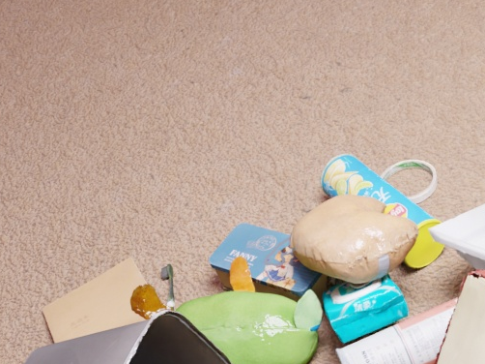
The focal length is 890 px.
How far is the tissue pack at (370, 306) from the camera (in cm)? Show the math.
Opposite edges: (327, 320), (400, 288)
Real span across the view ≈ 9.8 cm
Span in pixels = sqrt((400 - 327)^2 + (320 - 288)^2) = 80 px
Distance = focal length * real span / span in pixels = 890 * 9.8 / 80 = 109.0 cm
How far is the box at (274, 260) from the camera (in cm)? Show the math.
Opposite edges: (209, 257), (326, 278)
Real span across the view ≈ 16.1 cm
Span in pixels = sqrt((326 - 209)^2 + (278 - 257)^2) = 119 px
Distance = focal length * real span / span in pixels = 890 * 16.1 / 119 = 120.4 cm
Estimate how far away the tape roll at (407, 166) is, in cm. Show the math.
Opposite edges: (394, 163), (433, 193)
Real span across the view ≈ 7.1 cm
Span in pixels = sqrt((433 - 394)^2 + (193 - 163)^2) = 49 px
Distance = focal length * real span / span in pixels = 890 * 7.1 / 49 = 129.0 cm
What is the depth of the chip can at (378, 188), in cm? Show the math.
Opposite edges: (335, 156), (441, 253)
Real span across the view ≈ 19.7 cm
Span in pixels = sqrt((441 - 335)^2 + (253 - 156)^2) = 144 px
Distance = focal length * real span / span in pixels = 890 * 19.7 / 144 = 121.8 cm
